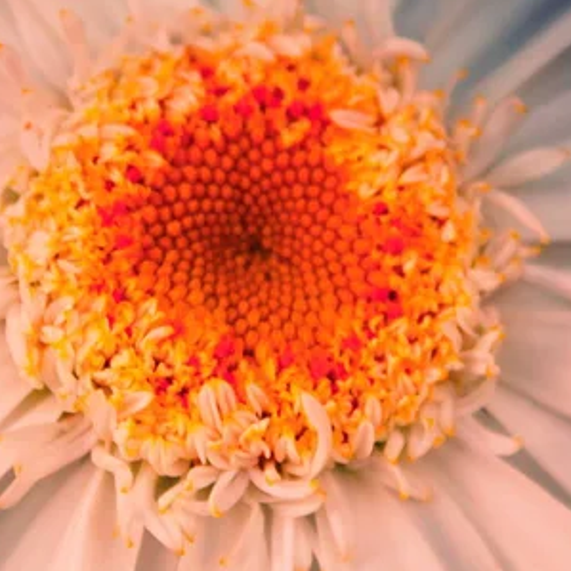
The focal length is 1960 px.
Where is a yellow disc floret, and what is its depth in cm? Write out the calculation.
Location: (249, 253)
Opposite edges: (0, 218), (474, 283)
Size in pixels = sqrt((474 - 0)^2 + (283 - 218)^2) = 478 px
True size ≈ 2.7 cm
Depth = focal length * true size / size in pixels = 1960 * 2.7 / 478 = 11.1 cm
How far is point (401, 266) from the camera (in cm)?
11.1
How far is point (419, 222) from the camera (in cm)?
11.1
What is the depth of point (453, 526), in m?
0.108
